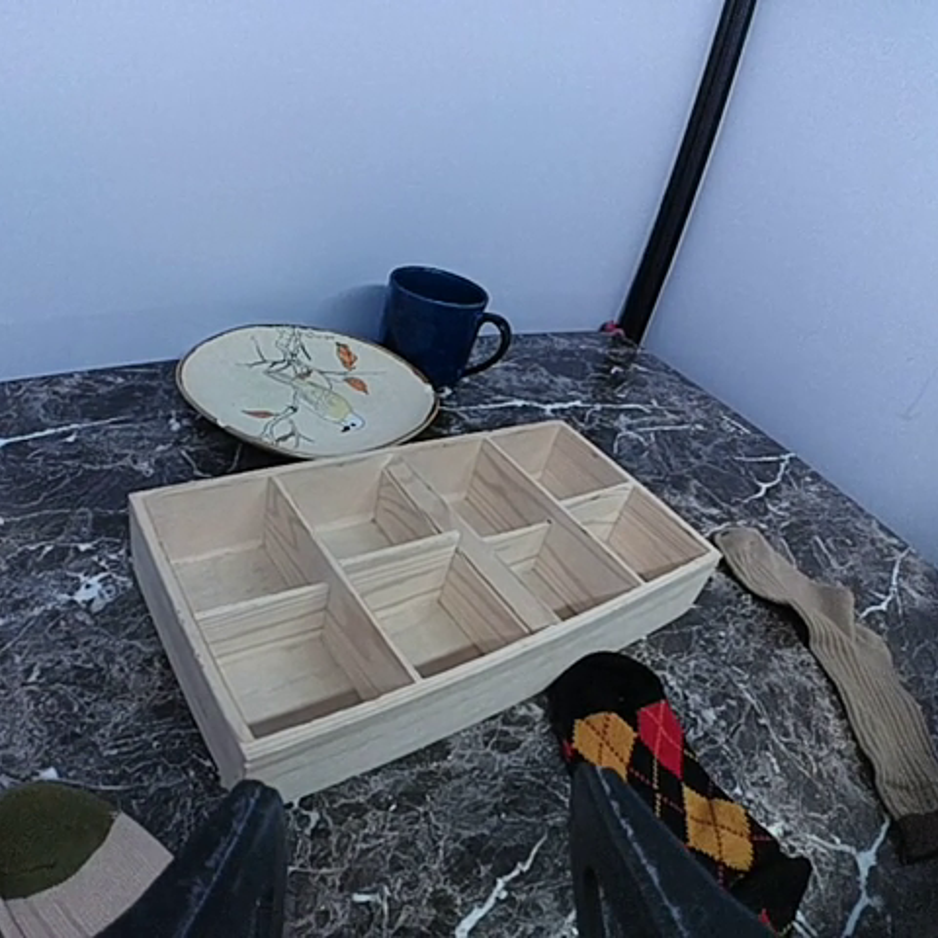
Operator: Panning which way, left or right, would bring the argyle sock at 614,722 through the centre of the view before it exits?
Robot: right
Operator: Splitting the photo down the middle, which half would be safe to throw away if the argyle sock at 614,722 is needed, left or right?
Robot: left
